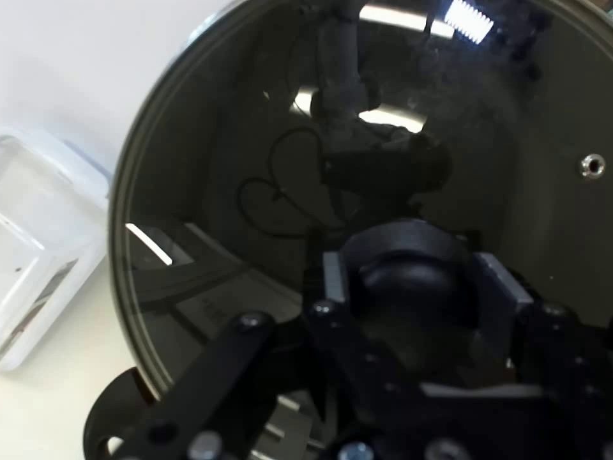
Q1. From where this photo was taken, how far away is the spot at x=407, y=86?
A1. Roughly 7.8 inches from the viewpoint.

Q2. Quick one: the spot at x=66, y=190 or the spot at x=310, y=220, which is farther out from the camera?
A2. Probably the spot at x=66, y=190.

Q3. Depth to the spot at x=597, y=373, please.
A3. Somewhere near 3.7 inches.

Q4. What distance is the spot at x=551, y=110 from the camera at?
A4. It's 7.8 inches away.

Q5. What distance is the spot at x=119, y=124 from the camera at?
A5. Roughly 12.1 inches.

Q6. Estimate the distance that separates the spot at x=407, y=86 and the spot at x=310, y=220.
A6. Roughly 2.8 inches in a straight line.

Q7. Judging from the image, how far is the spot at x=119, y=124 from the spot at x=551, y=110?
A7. 9.9 inches

